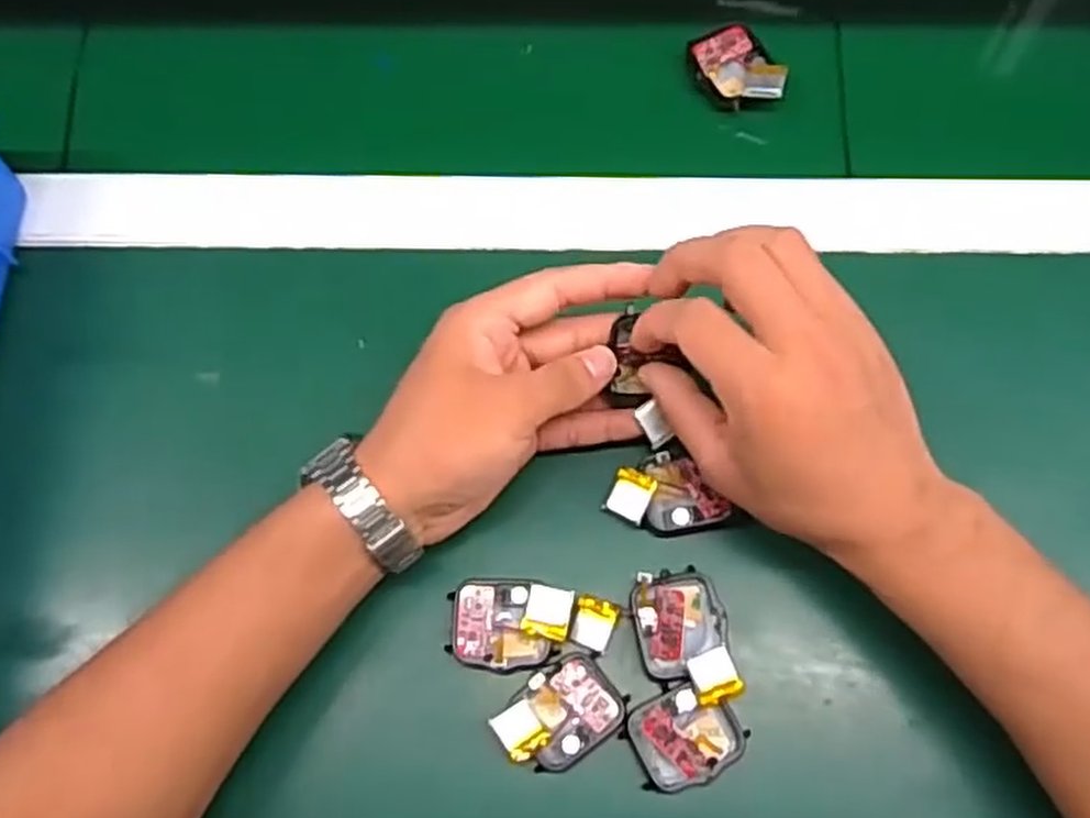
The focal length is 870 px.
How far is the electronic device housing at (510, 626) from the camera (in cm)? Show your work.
Endpoints: (450, 626), (569, 626)
Real size: about 5.1 cm
Size in pixels = 569 - 450 = 119 px
Distance from the camera = focal length * real size / size in pixels = 870 * 5.1 / 119 = 37.3 cm
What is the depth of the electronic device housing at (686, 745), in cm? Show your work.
Endpoints: (640, 765), (734, 713)
Real size: about 4.5 cm
Size in pixels = sqrt((734 - 640)^2 + (765 - 713)^2) = 107 px
Distance from the camera = focal length * real size / size in pixels = 870 * 4.5 / 107 = 36.6 cm
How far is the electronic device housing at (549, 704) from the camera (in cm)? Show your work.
Endpoints: (506, 755), (609, 680)
Real size: about 5.3 cm
Size in pixels = sqrt((609 - 506)^2 + (755 - 680)^2) = 127 px
Distance from the camera = focal length * real size / size in pixels = 870 * 5.3 / 127 = 36.3 cm
